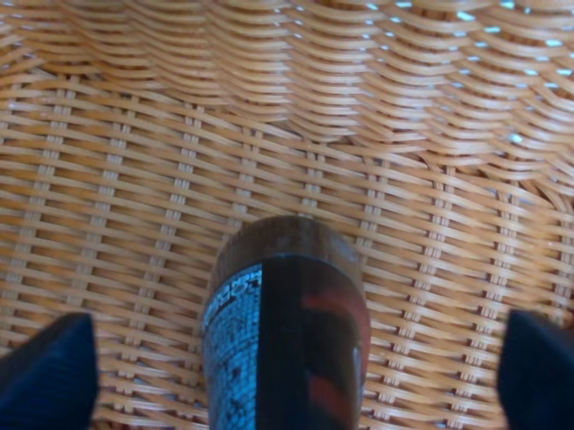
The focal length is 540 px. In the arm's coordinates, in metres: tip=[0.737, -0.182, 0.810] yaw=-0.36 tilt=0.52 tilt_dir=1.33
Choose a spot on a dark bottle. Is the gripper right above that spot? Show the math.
Dark bottle: at (306, 302)
Where the gripper would land: (306, 356)
Gap right in the image ≈ 0.000 m
Gap up in the image ≈ 0.012 m
Image right, in the arm's axes = (cos(yaw), sin(yaw)) = (cos(-0.36), sin(-0.36)) = (0.936, -0.352)
Image up, in the arm's axes = (-sin(yaw), cos(yaw)) = (0.352, 0.936)
Move = gap right × image right + gap up × image up = 0.000 × (0.936, -0.352) + 0.012 × (0.352, 0.936) = (0.004, 0.011) m
New position = tip + move = (0.737, -0.182) + (0.004, 0.011) = (0.741, -0.171) m
Length of the move = √(0.004² + 0.011²) = 0.012 m
Lined up (within 0.02 m)? 0.012 < 0.02, so yes
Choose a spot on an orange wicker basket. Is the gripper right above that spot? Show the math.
Orange wicker basket: at (168, 123)
Where the gripper would land: (306, 356)
Gap right in the image ≈ -0.052 m
Gap up in the image ≈ 0.075 m
Image right, in the arm's axes = (cos(yaw), sin(yaw)) = (cos(-0.36), sin(-0.36)) = (0.936, -0.352)
Image up, in the arm's axes = (-sin(yaw), cos(yaw)) = (0.352, 0.936)
Move = gap right × image right + gap up × image up = -0.052 × (0.936, -0.352) + 0.075 × (0.352, 0.936) = (-0.022, 0.089) m
New position = tip + move = (0.737, -0.182) + (-0.022, 0.089) = (0.715, -0.093) m
Length of the move = √((-0.022)² + 0.089²) = 0.092 m
Lined up (within 0.02 m)? 0.092 ≥ 0.02, so no
